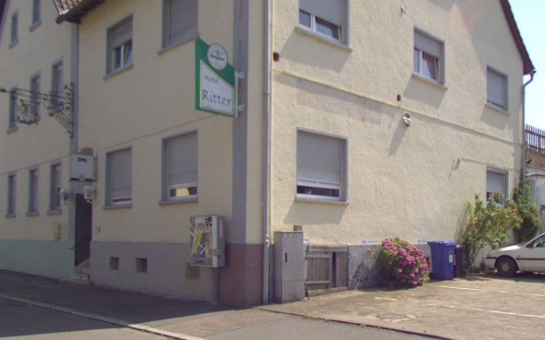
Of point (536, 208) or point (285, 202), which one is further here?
point (536, 208)

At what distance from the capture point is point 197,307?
1085cm

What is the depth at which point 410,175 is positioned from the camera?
14.3m

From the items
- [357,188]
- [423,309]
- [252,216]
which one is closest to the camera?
[423,309]

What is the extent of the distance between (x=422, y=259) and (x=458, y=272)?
6.93 feet

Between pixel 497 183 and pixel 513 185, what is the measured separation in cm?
90

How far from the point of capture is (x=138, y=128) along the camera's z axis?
1455 cm

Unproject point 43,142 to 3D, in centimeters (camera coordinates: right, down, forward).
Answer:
(-802, -88, 2031)

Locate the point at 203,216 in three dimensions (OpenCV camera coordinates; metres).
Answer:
(-1.47, 0.99, 11.86)

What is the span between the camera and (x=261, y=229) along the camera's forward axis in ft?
35.4

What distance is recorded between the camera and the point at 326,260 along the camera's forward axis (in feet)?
38.9

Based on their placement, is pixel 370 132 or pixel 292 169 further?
pixel 370 132

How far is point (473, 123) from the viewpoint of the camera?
16744 millimetres

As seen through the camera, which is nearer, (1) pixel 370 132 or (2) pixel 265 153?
(2) pixel 265 153

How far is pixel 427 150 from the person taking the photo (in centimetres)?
1490

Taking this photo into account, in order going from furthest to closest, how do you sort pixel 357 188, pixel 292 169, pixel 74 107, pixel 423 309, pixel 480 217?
pixel 74 107
pixel 480 217
pixel 357 188
pixel 292 169
pixel 423 309

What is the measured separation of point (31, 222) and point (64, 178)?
355 cm

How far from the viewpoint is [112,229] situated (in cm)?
1544

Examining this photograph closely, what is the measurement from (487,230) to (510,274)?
5.01 feet

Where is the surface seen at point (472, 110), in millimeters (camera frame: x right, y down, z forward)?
(6575, -1922, 16821)

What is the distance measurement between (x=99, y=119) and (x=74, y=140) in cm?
181

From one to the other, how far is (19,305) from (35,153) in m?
9.27

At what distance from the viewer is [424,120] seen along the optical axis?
588 inches
